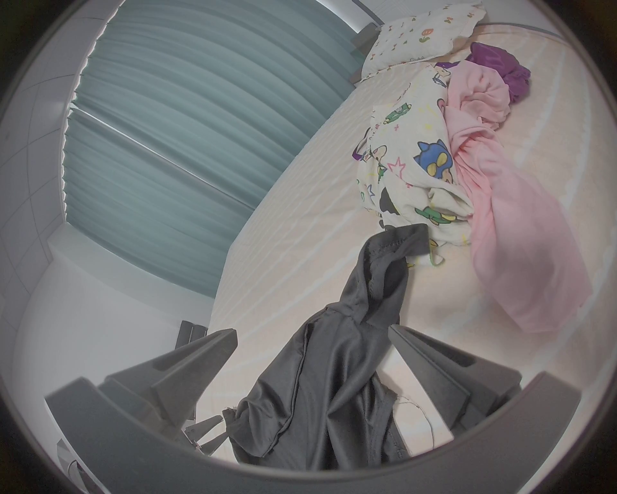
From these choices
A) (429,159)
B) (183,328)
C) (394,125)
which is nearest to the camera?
(429,159)

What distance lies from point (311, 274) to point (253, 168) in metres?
1.273

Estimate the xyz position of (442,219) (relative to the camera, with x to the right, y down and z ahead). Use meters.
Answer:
(0.127, -0.026, 0.130)

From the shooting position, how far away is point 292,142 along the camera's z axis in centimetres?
118.3

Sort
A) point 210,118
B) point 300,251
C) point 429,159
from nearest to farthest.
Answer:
point 429,159 → point 300,251 → point 210,118

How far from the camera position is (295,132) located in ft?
3.729

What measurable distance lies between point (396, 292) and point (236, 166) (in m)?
1.456

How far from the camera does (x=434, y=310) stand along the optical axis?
5.23 inches

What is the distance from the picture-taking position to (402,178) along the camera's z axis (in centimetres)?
13.7

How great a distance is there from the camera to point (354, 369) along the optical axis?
0.159 m

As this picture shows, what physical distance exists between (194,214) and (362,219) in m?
1.702

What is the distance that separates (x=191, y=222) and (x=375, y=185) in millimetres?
1810

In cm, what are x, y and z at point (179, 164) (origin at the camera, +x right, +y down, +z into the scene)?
(-108.3, -70.1, 109.1)

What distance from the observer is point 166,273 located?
182.4cm

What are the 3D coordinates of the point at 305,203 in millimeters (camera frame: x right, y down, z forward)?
(-7, -132, 485)

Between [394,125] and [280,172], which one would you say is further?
[280,172]

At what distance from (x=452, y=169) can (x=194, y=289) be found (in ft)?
9.228

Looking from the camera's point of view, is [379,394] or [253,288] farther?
[253,288]

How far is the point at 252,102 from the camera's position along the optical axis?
0.931m

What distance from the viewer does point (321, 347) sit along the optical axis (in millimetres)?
211

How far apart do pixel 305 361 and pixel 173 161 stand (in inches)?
65.63

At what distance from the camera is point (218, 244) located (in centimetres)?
172.3

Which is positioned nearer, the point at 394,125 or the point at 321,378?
the point at 394,125
